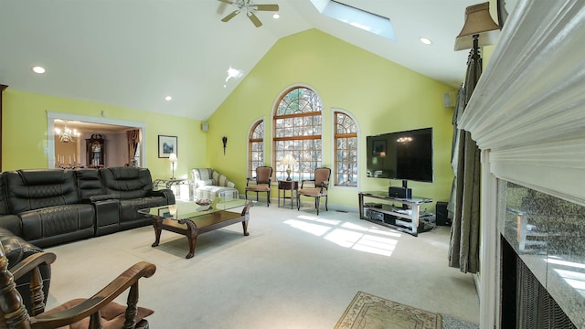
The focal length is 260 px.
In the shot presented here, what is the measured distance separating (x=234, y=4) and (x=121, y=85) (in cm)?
326

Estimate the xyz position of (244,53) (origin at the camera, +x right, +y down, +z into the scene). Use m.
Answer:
(-1.22, -2.83, 6.50)

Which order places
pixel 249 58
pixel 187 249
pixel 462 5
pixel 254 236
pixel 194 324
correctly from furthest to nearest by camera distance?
pixel 249 58 > pixel 254 236 > pixel 187 249 > pixel 462 5 > pixel 194 324

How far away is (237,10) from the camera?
4.39 meters

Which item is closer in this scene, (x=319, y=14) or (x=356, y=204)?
(x=319, y=14)

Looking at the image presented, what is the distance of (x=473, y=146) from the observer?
7.04 ft

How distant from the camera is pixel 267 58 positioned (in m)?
6.90

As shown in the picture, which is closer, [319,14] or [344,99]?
[319,14]

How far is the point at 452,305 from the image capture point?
209 cm

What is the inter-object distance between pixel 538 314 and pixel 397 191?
3.45m

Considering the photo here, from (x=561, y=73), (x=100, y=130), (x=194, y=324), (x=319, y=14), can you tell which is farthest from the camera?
(x=100, y=130)

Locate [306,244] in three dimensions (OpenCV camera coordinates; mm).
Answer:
(197, 1111, 3545)

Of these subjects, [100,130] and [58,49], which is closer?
[58,49]

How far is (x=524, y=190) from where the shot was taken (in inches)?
39.7

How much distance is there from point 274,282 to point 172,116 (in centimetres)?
629

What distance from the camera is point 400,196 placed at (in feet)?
13.9

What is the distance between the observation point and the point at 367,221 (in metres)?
4.77

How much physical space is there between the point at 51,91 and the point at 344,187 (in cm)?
628

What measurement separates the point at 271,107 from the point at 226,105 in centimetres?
173

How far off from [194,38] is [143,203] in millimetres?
3498

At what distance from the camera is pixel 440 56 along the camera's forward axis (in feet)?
12.2

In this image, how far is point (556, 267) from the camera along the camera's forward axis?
0.73 m

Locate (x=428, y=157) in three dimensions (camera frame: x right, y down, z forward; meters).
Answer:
(2.11, -0.11, 3.97)
